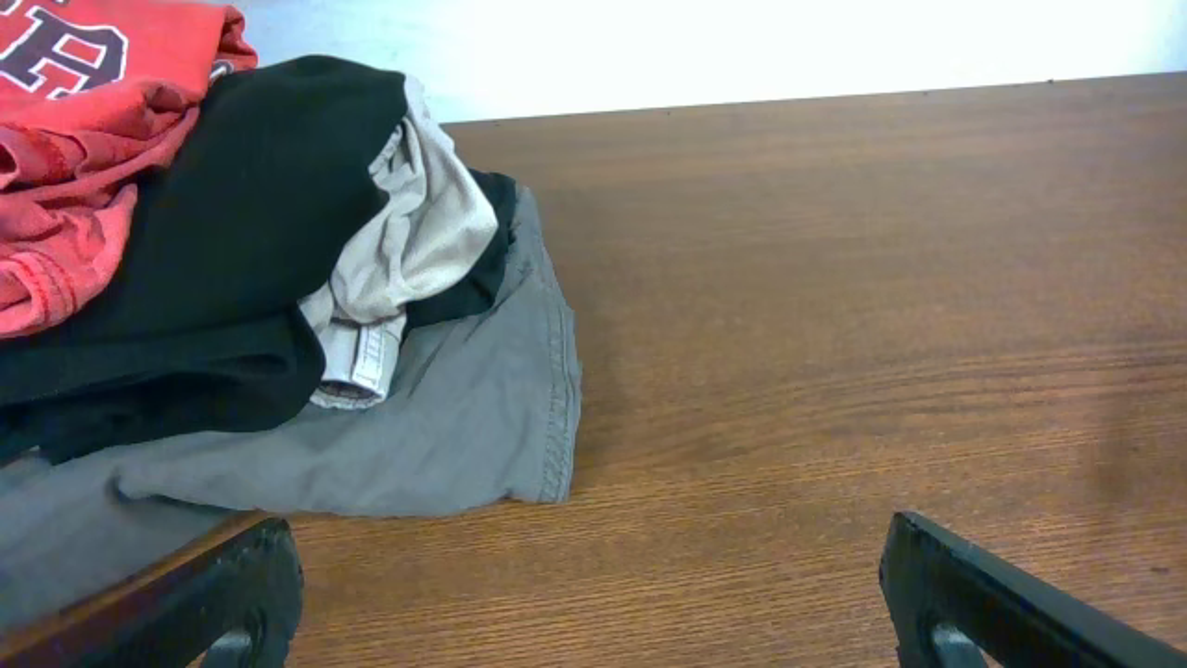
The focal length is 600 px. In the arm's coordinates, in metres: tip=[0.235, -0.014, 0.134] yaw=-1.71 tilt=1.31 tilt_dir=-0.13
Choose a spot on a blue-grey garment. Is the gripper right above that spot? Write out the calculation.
Blue-grey garment: pixel (459, 446)
Where the gripper would land: below the image
Offset right in the image ≈ -0.057 m
Offset up in the image ≈ 0.103 m
Image right, in the arm's axes = (cos(yaw), sin(yaw)) = (cos(-1.71), sin(-1.71)) = (-0.139, -0.990)
Image up, in the arm's axes = (-sin(yaw), cos(yaw)) = (0.990, -0.139)
Move = offset right * image right + offset up * image up = -0.057 * (-0.139, -0.990) + 0.103 * (0.990, -0.139) = (0.110, 0.042) m
Target = tip + move = (0.235, -0.014) + (0.110, 0.042) = (0.345, 0.028) m
Length of the move = sqrt(0.110^2 + 0.042^2) = 0.118 m
Lined up (within 0.02 m)? 0.118 >= 0.02, so no
